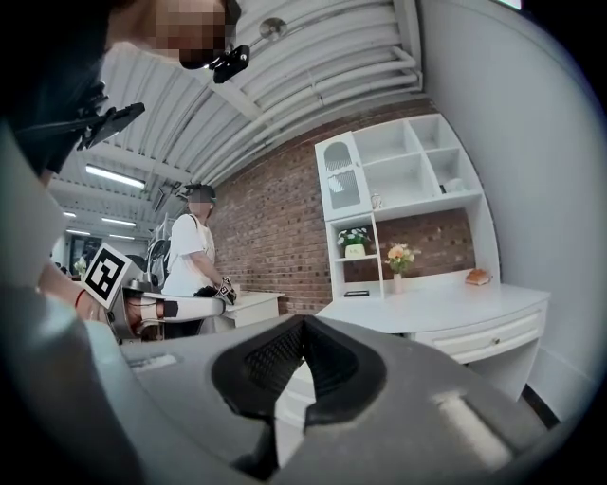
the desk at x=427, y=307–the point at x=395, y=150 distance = 4 feet
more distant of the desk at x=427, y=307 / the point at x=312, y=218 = the point at x=312, y=218
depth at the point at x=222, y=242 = 6 feet
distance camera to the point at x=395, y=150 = 3 feet
